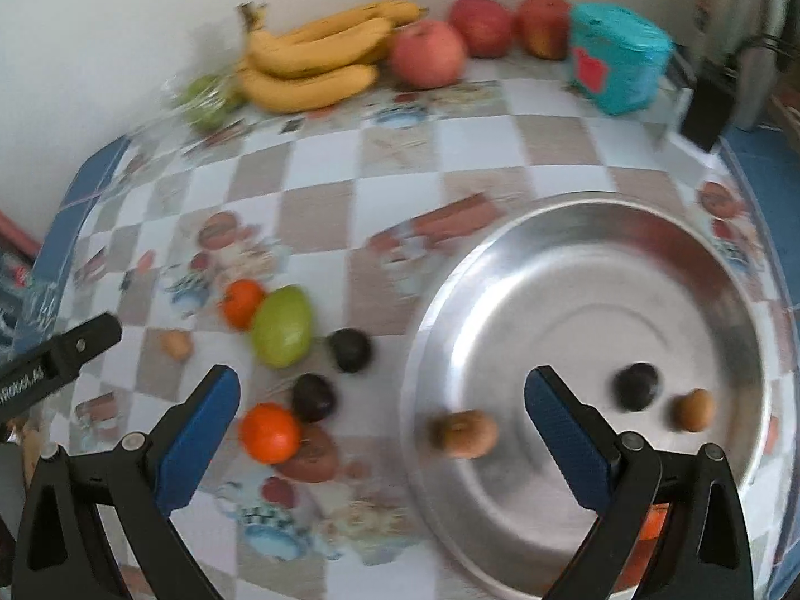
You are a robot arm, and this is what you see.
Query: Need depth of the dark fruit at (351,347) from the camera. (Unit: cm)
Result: 18.8 centimetres or so.
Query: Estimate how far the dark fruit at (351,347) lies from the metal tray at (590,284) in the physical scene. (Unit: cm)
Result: Straight line: 15.0 centimetres.
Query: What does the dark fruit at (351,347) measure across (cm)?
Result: That'd be about 2.3 centimetres.
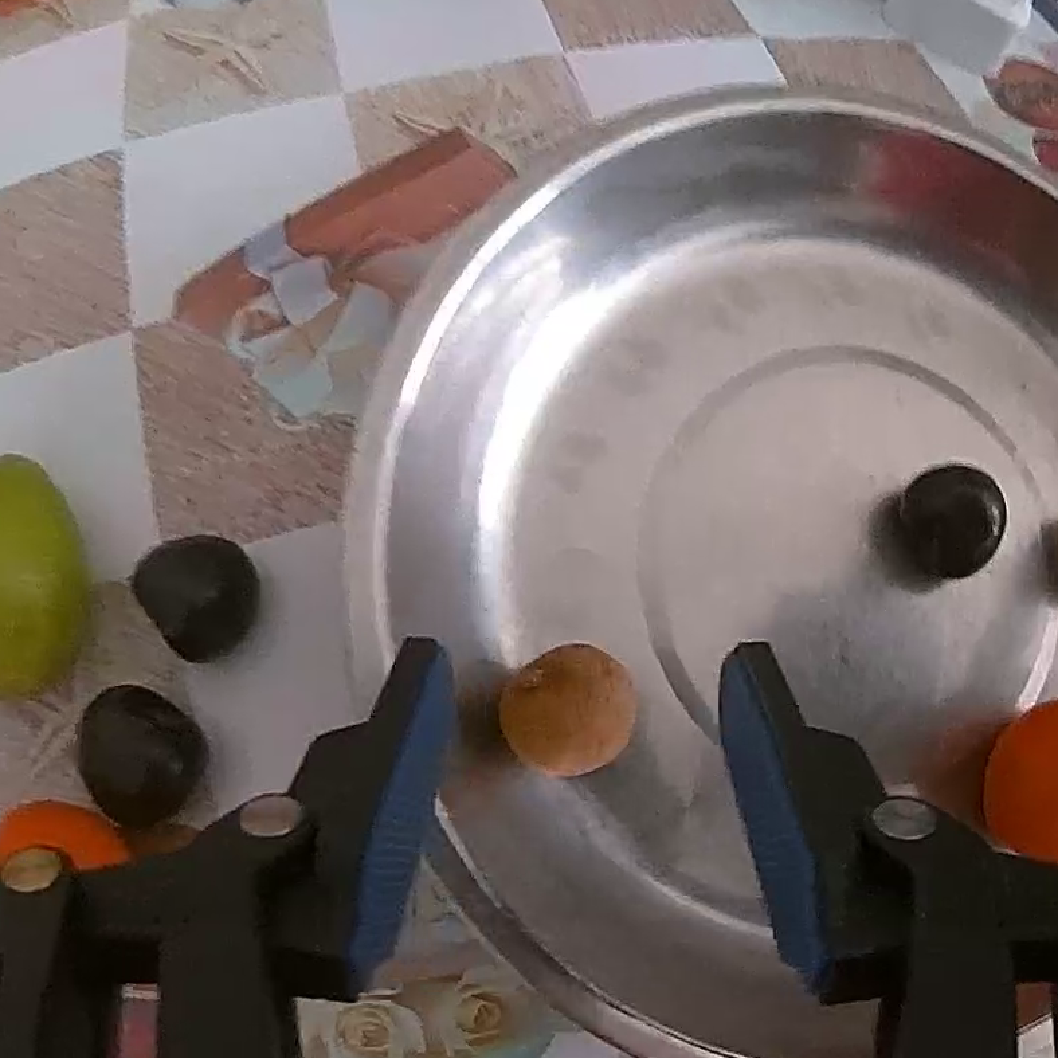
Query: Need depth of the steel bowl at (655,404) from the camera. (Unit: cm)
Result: 19.4 centimetres or so.
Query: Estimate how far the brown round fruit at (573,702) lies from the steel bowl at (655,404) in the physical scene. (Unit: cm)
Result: Straight line: 7.5 centimetres.
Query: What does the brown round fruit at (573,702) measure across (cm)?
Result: That'd be about 2.7 centimetres.
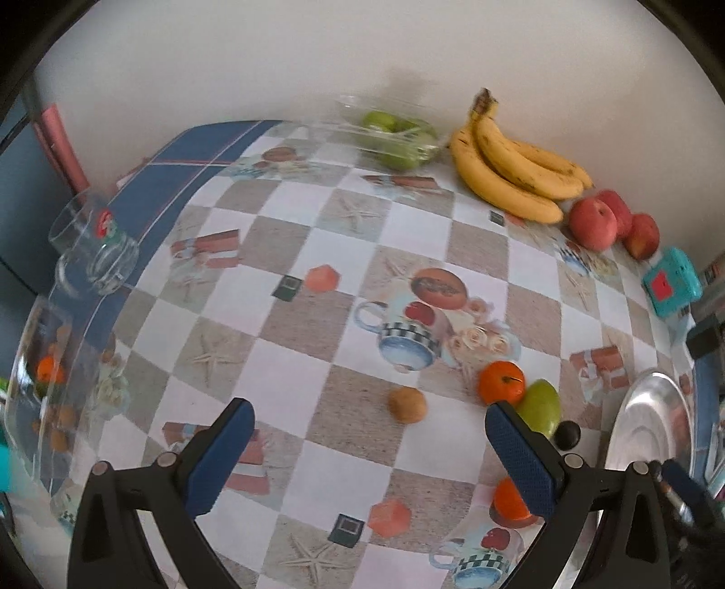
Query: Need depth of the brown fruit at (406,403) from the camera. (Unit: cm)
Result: 18.0 centimetres or so.
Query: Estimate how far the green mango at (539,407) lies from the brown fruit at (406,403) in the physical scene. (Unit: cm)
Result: Straight line: 9.9 centimetres.
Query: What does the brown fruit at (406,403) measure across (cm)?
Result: That'd be about 2.6 centimetres.
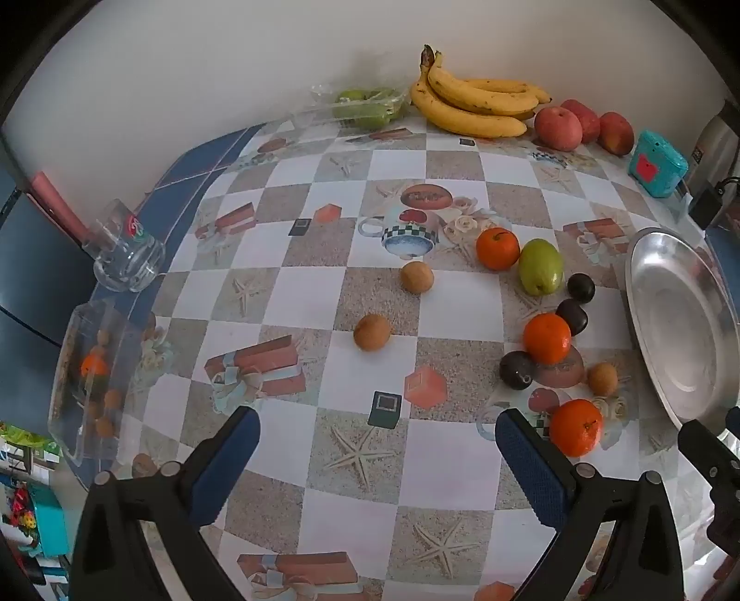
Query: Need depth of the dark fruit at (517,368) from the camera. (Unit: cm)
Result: 17.0 centimetres or so.
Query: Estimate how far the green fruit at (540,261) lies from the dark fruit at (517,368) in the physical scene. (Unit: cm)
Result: Straight line: 8.3 centimetres.
